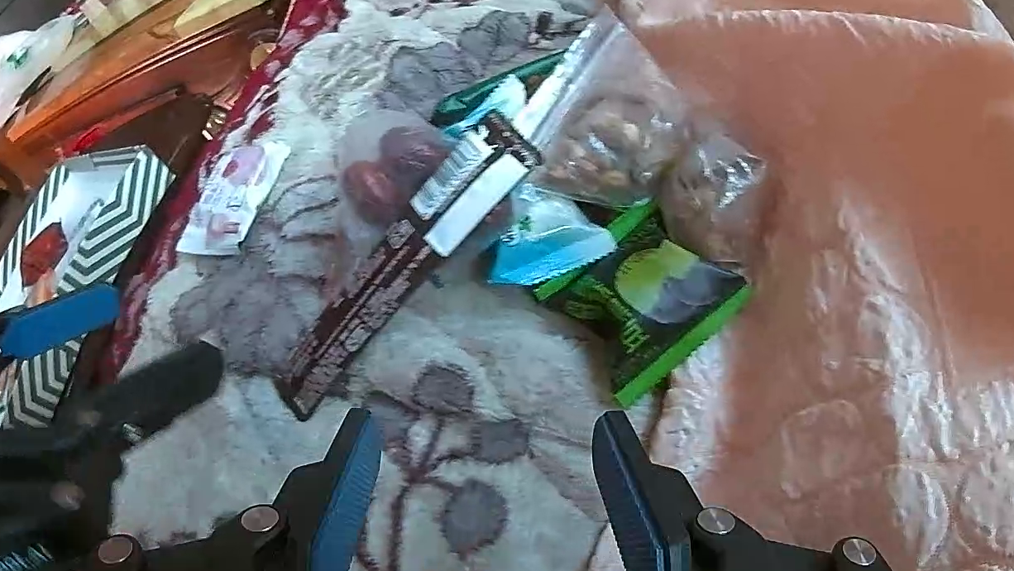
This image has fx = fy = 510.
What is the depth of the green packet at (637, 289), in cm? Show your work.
Real size ~ 4.6 cm
Edge pixels: (608, 256), (691, 352)
Size in the image = sqrt((691 - 608)**2 + (352 - 256)**2) = 127 px
Depth = focal length * real size / size in the image = 510 * 4.6 / 127 = 18.5 cm
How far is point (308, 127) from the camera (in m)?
0.30
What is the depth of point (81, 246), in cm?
25.0
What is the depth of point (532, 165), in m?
0.16
